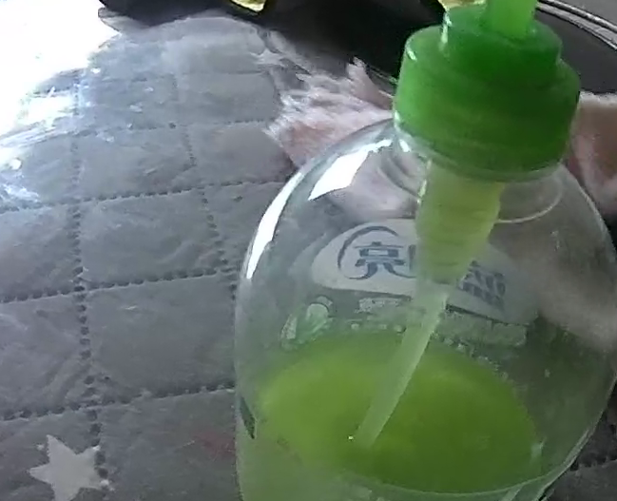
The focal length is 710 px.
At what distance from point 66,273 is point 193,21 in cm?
25.6

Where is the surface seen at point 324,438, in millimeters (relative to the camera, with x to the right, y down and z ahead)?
(3, 35, 127)

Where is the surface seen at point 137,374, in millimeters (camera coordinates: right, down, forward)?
(-56, 40, 225)

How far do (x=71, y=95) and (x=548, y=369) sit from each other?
322mm

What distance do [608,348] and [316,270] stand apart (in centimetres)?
6.0

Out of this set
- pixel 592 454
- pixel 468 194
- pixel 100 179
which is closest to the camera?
pixel 468 194

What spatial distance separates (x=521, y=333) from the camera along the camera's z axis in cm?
11.9

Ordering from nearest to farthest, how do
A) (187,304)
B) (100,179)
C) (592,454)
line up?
(592,454) < (187,304) < (100,179)

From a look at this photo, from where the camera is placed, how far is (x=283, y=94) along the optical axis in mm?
379

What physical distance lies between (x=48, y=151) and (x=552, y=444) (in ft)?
0.91

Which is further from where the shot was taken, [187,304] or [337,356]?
[187,304]

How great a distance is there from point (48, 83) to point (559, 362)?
13.64 inches

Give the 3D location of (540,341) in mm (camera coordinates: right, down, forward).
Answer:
(42, 15, 120)

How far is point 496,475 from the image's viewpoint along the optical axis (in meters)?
0.12

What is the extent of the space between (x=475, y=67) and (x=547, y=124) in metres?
0.01

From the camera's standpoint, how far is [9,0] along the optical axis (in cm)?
49.5

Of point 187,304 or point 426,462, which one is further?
point 187,304

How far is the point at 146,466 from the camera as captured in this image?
0.650 ft

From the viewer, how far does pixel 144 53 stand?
414mm

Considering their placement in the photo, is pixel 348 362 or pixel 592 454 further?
pixel 592 454

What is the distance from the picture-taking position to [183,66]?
401 mm

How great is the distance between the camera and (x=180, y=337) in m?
0.24

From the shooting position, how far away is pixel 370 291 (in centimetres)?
12.1
